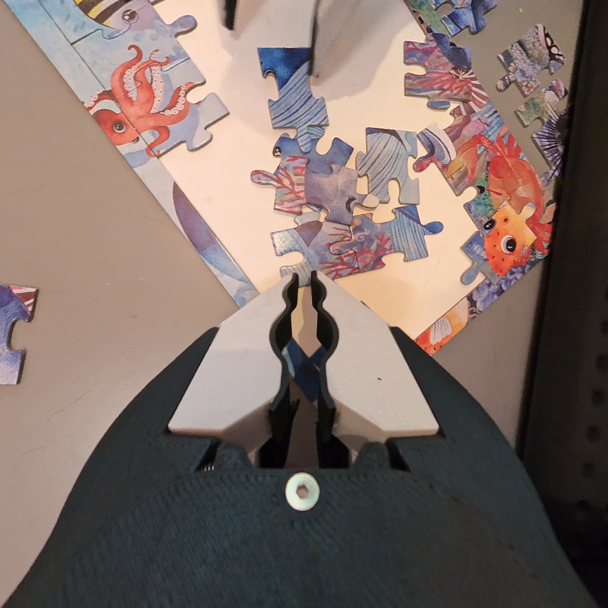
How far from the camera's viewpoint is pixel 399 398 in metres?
0.070

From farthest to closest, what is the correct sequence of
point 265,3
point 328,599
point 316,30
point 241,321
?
point 265,3
point 316,30
point 241,321
point 328,599

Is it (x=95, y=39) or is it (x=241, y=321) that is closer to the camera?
(x=241, y=321)

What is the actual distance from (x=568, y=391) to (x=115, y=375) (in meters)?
0.255

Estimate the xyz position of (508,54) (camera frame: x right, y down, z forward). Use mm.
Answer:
(137, -167, 182)

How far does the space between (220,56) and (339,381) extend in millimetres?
184

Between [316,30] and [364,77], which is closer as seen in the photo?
[316,30]

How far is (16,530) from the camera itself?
126mm

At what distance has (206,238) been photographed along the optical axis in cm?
14.5

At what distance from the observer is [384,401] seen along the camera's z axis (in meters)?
0.070

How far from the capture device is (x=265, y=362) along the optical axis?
81 millimetres

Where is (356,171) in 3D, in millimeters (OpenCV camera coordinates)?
(31, -79, 161)

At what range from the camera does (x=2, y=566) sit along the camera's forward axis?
0.124m

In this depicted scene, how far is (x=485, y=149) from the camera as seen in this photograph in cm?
17.6

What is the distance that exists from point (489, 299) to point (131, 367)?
211mm

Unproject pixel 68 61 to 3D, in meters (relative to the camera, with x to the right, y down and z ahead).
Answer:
(-0.118, -0.122, 0.137)

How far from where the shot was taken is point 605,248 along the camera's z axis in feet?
0.555

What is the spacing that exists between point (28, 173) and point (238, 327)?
5.39 inches

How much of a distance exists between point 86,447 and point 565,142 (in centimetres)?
34.2

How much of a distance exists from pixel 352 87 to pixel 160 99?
109mm

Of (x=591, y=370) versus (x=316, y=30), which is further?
(x=591, y=370)

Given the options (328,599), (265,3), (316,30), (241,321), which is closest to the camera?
(328,599)

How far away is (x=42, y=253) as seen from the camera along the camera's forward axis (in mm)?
132
